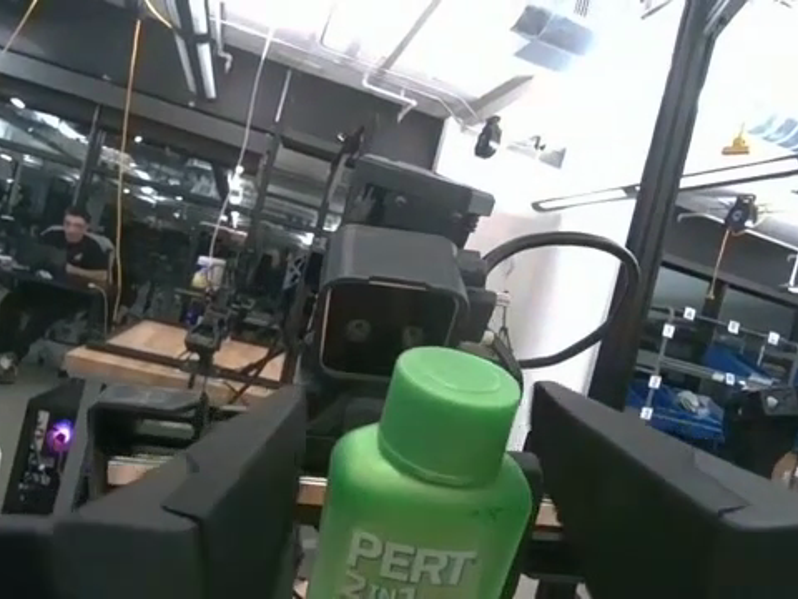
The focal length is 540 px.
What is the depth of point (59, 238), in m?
4.016
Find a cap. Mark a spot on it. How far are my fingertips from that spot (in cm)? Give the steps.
Where the fingertips would meet: pixel (425, 399), depth ≈ 11.0 cm
Cap: pixel (451, 393), depth ≈ 8.7 cm
Ahead = object depth - fingertip depth = 8.7 - 11.0 = -2.3 cm
Right of the fingertips ≈ 0.2 cm
Down from the fingertips ≈ -0.5 cm
Distance = √(ahead² + right² + down²) = √((-2.3)² + 0.2² + (-0.5)²) = 2.4 cm
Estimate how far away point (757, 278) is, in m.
5.049
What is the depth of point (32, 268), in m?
3.910
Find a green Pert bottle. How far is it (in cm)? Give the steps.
Location: (426, 514)
Opposite edges: (331, 465), (531, 500)
Span in the image = √((531 - 331)² + (500 - 465)²) = 203 px
True span ≈ 3.5 cm
Depth = focal length · true span / span in the image = 540 · 3.5 / 203 = 9.3 cm
